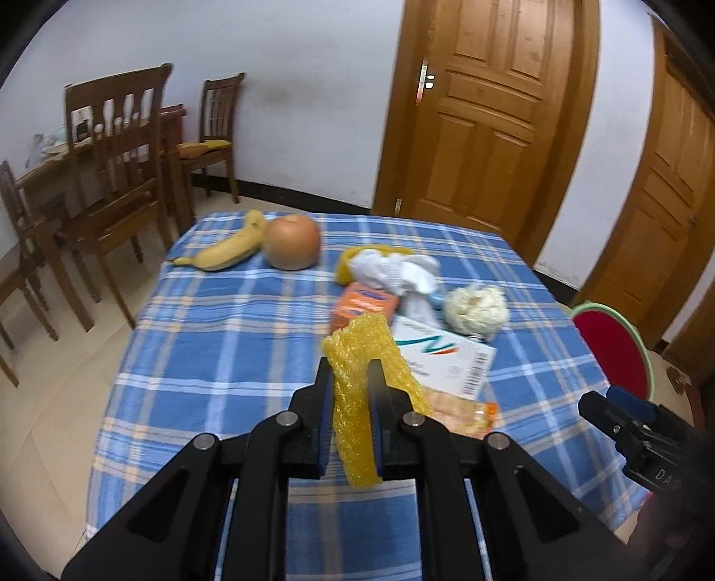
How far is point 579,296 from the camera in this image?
3.951ft

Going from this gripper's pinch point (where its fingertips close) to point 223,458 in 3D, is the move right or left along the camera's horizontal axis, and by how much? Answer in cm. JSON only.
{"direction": "left", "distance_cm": 3.6}

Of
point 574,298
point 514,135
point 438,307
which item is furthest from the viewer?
point 574,298

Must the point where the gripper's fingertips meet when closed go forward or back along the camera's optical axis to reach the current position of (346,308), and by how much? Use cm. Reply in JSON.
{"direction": "forward", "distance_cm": 8.9}

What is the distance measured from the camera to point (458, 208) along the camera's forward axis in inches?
59.29

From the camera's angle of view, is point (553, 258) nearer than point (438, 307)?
No

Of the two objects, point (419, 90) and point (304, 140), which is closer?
point (419, 90)

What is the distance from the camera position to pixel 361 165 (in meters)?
1.38

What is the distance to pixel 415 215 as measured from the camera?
5.402ft

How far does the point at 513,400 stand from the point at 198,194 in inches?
89.46

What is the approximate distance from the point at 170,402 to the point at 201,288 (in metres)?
0.14

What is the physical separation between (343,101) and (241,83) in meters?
0.75

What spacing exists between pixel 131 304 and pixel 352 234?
44.62 inches

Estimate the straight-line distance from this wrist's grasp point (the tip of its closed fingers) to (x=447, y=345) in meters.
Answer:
0.11

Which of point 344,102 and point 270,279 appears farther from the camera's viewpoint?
point 344,102

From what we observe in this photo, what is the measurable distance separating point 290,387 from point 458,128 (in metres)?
1.55

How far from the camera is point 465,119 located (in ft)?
3.86

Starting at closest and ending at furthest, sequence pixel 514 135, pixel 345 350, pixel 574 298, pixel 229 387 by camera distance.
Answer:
pixel 345 350, pixel 229 387, pixel 514 135, pixel 574 298

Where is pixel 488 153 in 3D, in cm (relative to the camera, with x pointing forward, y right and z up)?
(123.2, 73.6, 78.1)

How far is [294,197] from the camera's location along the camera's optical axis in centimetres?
165.9

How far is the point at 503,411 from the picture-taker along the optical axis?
206 millimetres

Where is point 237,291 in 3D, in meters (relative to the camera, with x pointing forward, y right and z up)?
(0.279, -0.127, 0.005)

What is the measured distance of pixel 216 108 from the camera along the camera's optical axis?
1318 millimetres

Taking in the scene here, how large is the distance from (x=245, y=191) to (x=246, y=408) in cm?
193.2

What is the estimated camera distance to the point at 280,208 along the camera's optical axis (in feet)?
5.53

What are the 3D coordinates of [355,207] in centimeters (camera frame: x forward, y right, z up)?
(154.2, 0.4, 51.2)

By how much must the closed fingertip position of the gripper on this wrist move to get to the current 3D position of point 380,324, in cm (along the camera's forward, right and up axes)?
(0.4, 1.3, 2.1)
